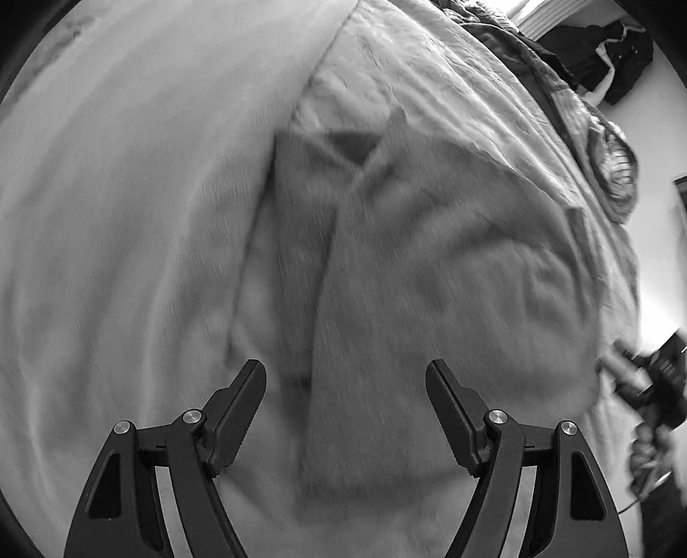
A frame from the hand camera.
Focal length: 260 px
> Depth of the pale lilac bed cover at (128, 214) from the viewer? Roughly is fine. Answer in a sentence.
The estimated depth of the pale lilac bed cover at (128, 214) from the camera is 108 millimetres.
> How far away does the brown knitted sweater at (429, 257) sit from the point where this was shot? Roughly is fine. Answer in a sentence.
The brown knitted sweater at (429, 257) lies at roughly 176 millimetres from the camera.
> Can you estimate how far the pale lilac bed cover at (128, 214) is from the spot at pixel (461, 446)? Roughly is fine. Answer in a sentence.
The distance separating the spot at pixel (461, 446) and the pale lilac bed cover at (128, 214) is roughly 188 millimetres.
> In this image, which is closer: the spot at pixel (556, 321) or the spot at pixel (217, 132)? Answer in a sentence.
Looking at the spot at pixel (556, 321) and the spot at pixel (217, 132), what sits nearer the lens is the spot at pixel (217, 132).
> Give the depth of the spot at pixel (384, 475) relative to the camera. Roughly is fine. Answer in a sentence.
From the viewpoint of this photo, the spot at pixel (384, 475) is 130 millimetres away.
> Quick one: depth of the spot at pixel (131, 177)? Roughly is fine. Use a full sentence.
The distance between the camera and the spot at pixel (131, 177) comes out to 109 millimetres.
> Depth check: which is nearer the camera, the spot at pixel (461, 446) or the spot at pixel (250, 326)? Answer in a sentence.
Checking the spot at pixel (461, 446) against the spot at pixel (250, 326), the one with less depth is the spot at pixel (461, 446).
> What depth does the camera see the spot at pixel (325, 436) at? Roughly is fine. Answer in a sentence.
The spot at pixel (325, 436) lies at roughly 127 millimetres from the camera.
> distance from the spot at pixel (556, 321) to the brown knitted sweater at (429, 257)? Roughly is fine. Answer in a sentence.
The actual distance between the spot at pixel (556, 321) and the brown knitted sweater at (429, 257) is close to 196 millimetres.
